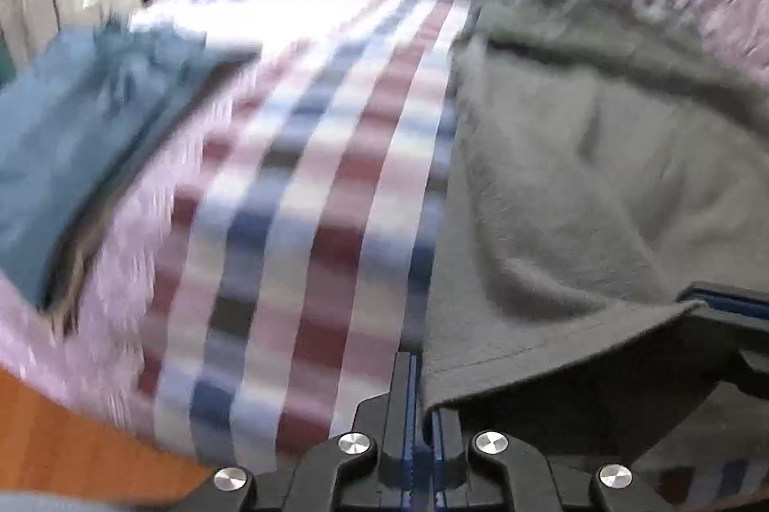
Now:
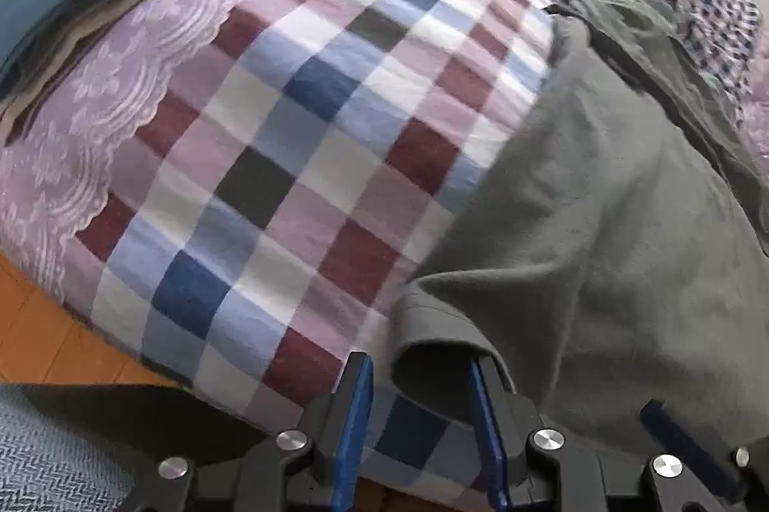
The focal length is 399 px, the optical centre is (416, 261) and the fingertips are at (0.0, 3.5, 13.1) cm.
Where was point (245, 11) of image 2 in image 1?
[184, 191]
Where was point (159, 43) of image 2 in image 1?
[138, 239]
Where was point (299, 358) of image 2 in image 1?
[296, 426]
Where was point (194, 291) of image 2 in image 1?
[214, 399]
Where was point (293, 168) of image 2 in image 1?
[253, 290]
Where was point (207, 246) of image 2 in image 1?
[215, 364]
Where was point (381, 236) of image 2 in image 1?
[331, 314]
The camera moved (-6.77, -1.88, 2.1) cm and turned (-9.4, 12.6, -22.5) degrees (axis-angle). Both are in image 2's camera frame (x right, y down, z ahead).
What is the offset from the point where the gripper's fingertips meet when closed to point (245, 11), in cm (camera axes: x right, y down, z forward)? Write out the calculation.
Match in image 1: (184, 191)
Lens distortion: significant, but it mostly cancels in the depth
With the camera's turn undone = (184, 191) rotated by (9.4, -12.6, 22.5) degrees = (100, -23)
Shift in x = 100 - 245 = -145 px
Pixels from centre = 100 - 416 = -316 px
Depth = (focal length * move right - pixels from centre * move ahead) / shift = (399 * (-6.77) - (-316) * 2.1) / (-145) = (-2701.23 - (-663.6)) / (-145) = -2037.63 / (-145) = 14.1 cm
Right of the camera ≈ -7.7 cm
Down from the camera ≈ -11.2 cm
Offset = (right, down, depth) - fingertips = (-7.7, -11.2, 14.1) - (0.0, 3.5, 13.1) = (-7.7, -14.7, 1.0) cm
Would the fingertips close on that exact spot? no
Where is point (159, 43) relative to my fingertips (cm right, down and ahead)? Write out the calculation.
Match in image 1: (138, 239)
Lens distortion: too large to triangulate
Depth by eye ≈ 12.4 cm
Right of the camera ≈ -10.9 cm
Down from the camera ≈ -9.2 cm
Offset = (right, down, depth) - fingertips = (-10.9, -9.2, 12.4) - (0.0, 3.5, 13.1) = (-10.9, -12.7, -0.7) cm
Would the fingertips close on that exact spot? no
